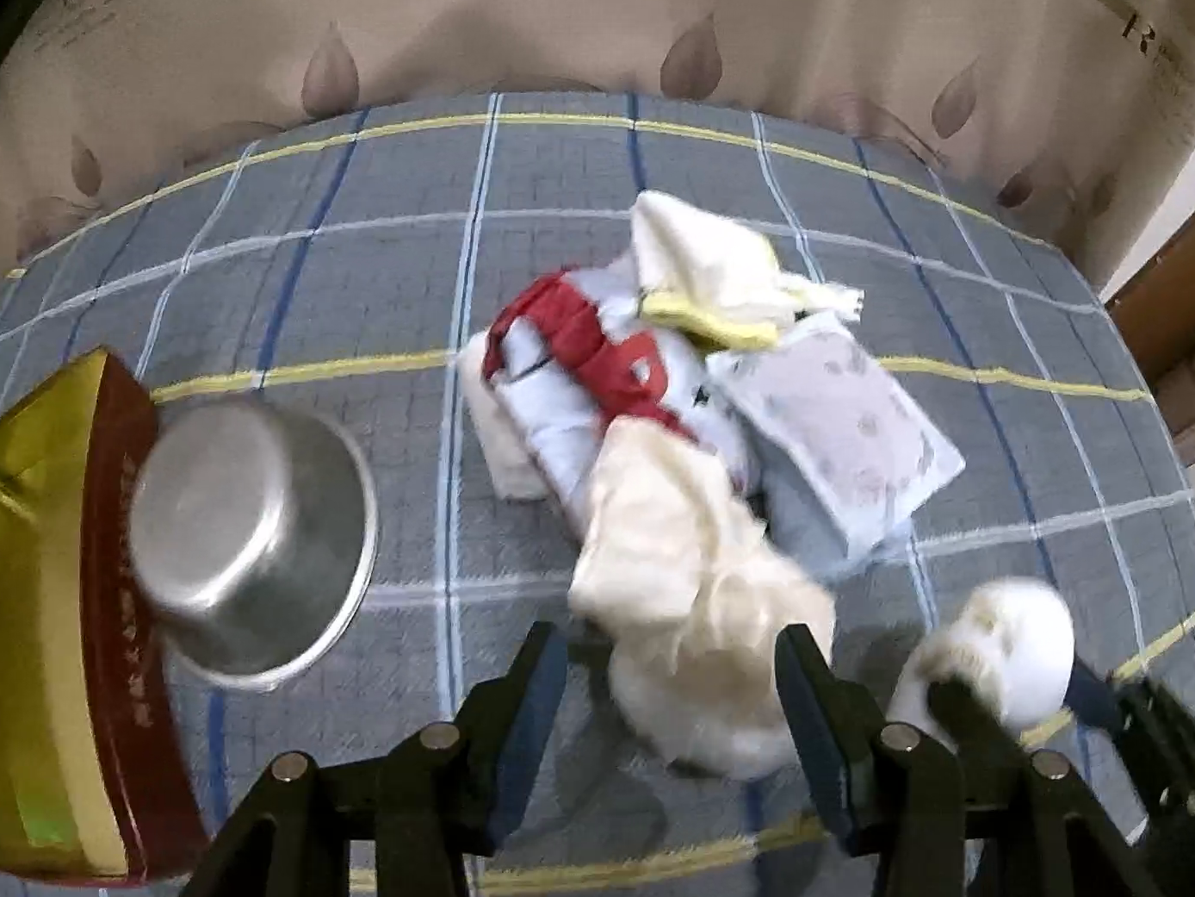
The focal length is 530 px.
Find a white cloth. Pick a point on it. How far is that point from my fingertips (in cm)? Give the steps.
Where the fingertips would meet: pixel (667, 628), depth ≈ 13.1 cm
White cloth: pixel (684, 580), depth ≈ 13.7 cm
Forward = object depth - fingertip depth = 13.7 - 13.1 = 0.6 cm
Right of the fingertips ≈ 0.5 cm
Down from the fingertips ≈ -1.1 cm
Straight-line distance = √(forward² + right² + down²) = √(0.6² + 0.5² + (-1.1)²) = 1.3 cm
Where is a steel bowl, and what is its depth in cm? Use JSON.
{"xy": [254, 506], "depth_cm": 13.9}
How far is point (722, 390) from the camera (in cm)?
20.4
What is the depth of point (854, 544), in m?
0.181
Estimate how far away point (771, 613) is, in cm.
14.3
